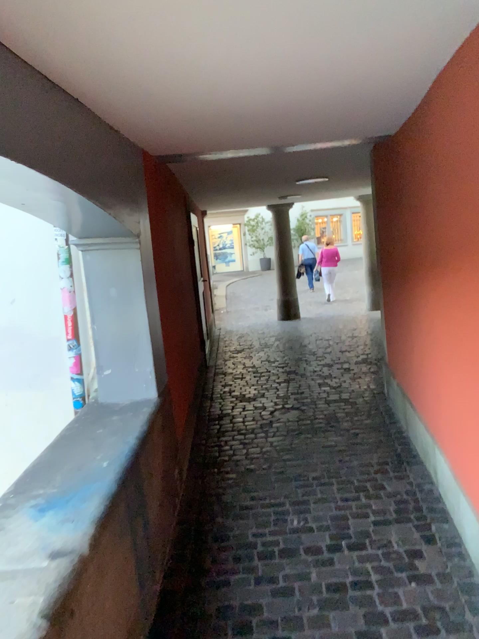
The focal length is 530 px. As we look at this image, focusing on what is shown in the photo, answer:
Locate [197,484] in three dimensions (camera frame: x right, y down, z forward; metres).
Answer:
(-0.25, 1.03, 3.18)

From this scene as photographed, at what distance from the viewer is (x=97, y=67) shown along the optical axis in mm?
1550

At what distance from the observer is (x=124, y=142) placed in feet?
8.52

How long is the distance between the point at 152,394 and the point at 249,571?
3.19 ft

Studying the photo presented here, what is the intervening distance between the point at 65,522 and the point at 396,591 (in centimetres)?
133

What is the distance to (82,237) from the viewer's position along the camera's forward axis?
2.58m

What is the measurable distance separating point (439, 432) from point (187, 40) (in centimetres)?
216

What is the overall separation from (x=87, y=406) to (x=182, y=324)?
1248 mm

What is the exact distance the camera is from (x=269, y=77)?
5.98 feet

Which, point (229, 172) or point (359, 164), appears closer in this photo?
point (359, 164)

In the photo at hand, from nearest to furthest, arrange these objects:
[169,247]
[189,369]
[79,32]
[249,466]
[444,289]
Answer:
[79,32]
[444,289]
[249,466]
[169,247]
[189,369]

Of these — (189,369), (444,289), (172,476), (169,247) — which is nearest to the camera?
(444,289)

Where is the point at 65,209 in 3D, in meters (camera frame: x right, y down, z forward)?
(-0.67, -0.40, 2.06)

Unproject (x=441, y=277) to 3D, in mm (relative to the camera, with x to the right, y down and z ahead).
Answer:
(910, -159, 2383)

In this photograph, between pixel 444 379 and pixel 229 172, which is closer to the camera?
pixel 444 379

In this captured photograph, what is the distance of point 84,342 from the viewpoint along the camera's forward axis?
109 inches

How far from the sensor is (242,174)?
4.39 m

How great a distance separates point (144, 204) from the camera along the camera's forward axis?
282 centimetres

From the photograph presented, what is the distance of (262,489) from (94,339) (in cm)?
127

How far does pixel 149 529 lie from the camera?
2242 mm

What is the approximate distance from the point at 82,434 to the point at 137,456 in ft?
1.12

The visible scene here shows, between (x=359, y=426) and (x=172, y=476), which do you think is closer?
(x=172, y=476)

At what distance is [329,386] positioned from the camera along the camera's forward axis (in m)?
4.98
